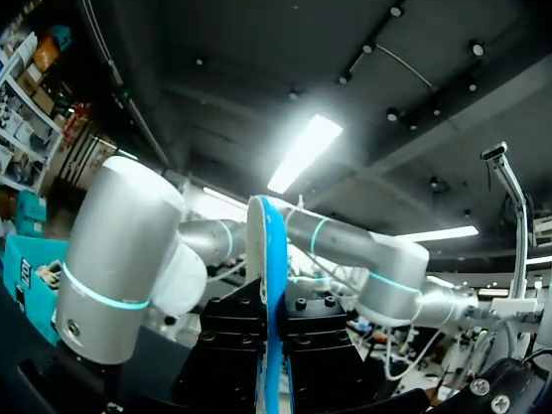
**Which of the point at column 239, row 34 and the point at column 232, row 114 is at the front, depth-wise? Tell me briefly.**
The point at column 239, row 34 is nearer the lens.

**The point at column 103, row 290 and the point at column 355, row 201: which of them is farther from the lens? Tell me briefly.**
My answer is the point at column 355, row 201.

**The point at column 355, row 201 and the point at column 240, row 154: distance? Tell me briefly.**
Just about 2.74 metres.

**Pick the farther one: the point at column 426, row 71 or the point at column 240, row 154. Tell me briefly.**
The point at column 240, row 154 is more distant.

**Distance of the point at column 190, row 63 from the lens? Tell me briefly.**
I'd estimate 2.30 metres.

